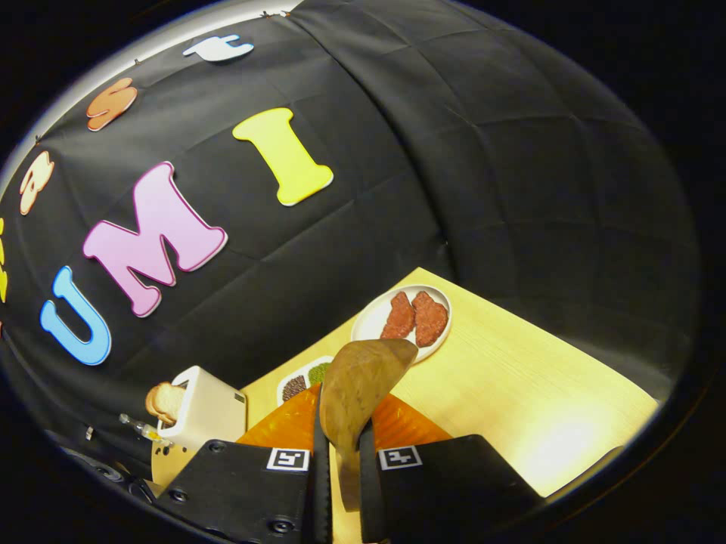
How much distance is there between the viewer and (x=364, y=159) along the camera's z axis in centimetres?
65.2

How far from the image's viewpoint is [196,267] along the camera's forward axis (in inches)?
19.42

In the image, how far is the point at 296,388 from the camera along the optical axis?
17.10 inches

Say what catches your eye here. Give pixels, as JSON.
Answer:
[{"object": "wooden spoon", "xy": [358, 393]}]

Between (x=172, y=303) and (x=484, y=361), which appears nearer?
(x=484, y=361)

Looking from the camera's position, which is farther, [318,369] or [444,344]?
[318,369]

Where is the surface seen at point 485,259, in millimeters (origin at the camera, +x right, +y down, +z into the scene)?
(438, -52, 778)

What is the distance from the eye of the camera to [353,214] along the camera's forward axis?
2.210ft

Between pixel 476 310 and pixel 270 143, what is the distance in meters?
0.656

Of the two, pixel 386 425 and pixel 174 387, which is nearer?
pixel 386 425

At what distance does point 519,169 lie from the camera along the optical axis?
507 millimetres

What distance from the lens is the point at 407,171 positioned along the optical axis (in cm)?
72.8

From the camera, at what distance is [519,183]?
539mm

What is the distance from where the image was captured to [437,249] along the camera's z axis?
858 millimetres

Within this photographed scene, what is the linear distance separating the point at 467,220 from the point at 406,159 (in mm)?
305

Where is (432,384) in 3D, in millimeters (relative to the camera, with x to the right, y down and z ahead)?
(112, 195, 327)

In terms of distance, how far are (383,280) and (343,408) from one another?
690mm

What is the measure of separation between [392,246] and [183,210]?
614mm
